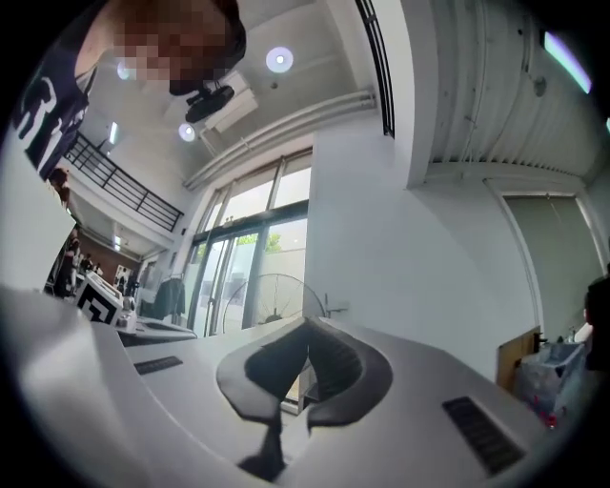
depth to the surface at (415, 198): 1.37 m
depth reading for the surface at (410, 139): 1.05 m
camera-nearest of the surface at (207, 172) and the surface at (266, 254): the surface at (266, 254)
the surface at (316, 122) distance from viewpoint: 2.86 m
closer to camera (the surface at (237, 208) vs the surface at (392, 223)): the surface at (392, 223)
